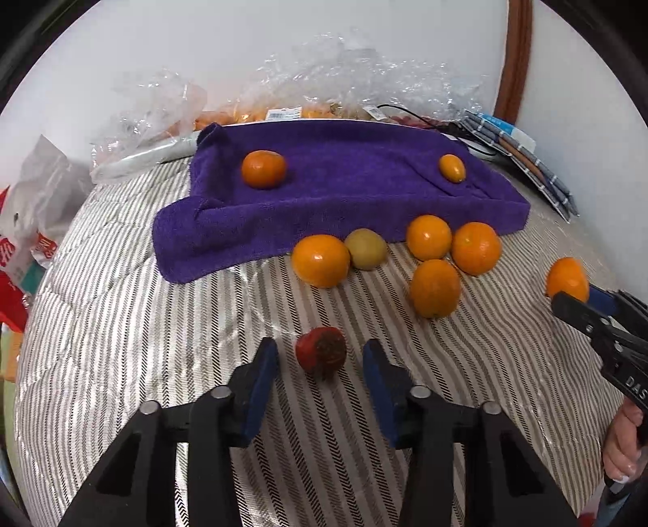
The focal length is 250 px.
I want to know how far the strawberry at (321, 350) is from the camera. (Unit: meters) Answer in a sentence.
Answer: The z-distance from the camera to the strawberry at (321, 350) is 0.107 meters.
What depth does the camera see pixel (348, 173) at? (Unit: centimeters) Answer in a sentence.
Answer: The range from the camera to pixel (348, 173) is 24.4 centimeters.
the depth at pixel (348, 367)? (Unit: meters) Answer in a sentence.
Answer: Pixel (348, 367) is at a depth of 0.122 meters.
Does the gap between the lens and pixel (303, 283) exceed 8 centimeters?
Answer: yes
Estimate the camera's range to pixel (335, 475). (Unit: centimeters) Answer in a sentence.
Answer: Pixel (335, 475) is at a depth of 8.5 centimeters.
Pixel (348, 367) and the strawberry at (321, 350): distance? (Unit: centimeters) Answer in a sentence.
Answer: distance from pixel (348, 367) to the strawberry at (321, 350) is roughly 2.5 centimeters
